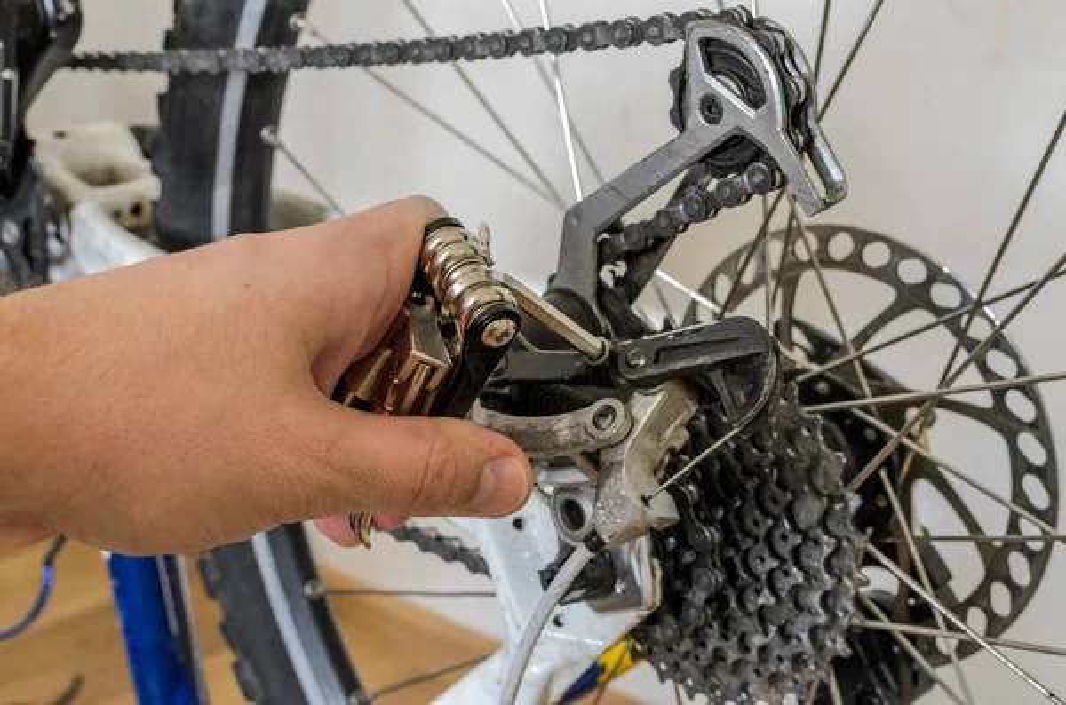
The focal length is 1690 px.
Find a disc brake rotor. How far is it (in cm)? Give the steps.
Position in the image: (864, 439)
Endpoints: (818, 226), (1017, 617)
Span in the image = sqrt((1017 - 818)**2 + (617 - 226)**2) = 439 px
Physical span ~ 14.9 cm
Depth = focal length * physical span / span in the image = 1690 * 14.9 / 439 = 57.4 cm
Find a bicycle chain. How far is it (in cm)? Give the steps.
Position in the image: (528, 45)
Endpoints: (75, 55), (779, 183)
Span in the image = sqrt((779 - 75)**2 + (183 - 55)**2) = 716 px
Physical span ~ 22.3 cm
Depth = focal length * physical span / span in the image = 1690 * 22.3 / 716 = 52.6 cm
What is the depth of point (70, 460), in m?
0.435
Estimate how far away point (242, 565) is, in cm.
68.2
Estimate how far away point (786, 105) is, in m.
0.456
